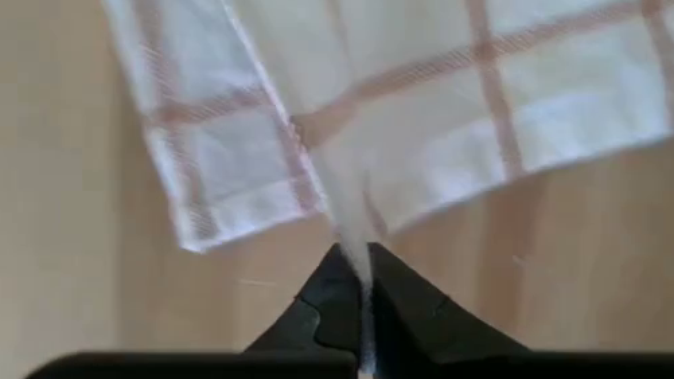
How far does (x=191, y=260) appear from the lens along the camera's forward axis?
151 mm

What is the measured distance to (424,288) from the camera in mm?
79

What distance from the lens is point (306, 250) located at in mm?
154

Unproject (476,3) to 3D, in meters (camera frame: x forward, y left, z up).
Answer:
(0.145, -0.046, 0.061)

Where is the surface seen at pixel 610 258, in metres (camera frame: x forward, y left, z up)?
(0.165, -0.101, -0.026)

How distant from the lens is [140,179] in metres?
0.144

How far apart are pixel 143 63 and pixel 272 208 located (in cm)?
6.3

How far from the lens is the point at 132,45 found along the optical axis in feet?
0.442

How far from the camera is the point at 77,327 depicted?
15.1 cm

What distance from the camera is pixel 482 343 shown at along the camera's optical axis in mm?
61

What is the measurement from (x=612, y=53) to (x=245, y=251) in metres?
0.143

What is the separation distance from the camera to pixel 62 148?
14.0 cm

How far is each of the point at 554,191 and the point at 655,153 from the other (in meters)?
0.038

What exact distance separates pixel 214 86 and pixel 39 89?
5.7 centimetres

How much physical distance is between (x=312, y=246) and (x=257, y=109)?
0.168 ft

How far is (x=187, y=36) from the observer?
13.5 cm

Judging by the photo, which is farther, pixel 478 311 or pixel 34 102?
pixel 478 311

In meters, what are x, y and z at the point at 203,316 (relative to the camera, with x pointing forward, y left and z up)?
(0.155, 0.049, -0.046)

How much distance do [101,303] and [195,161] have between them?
0.063m
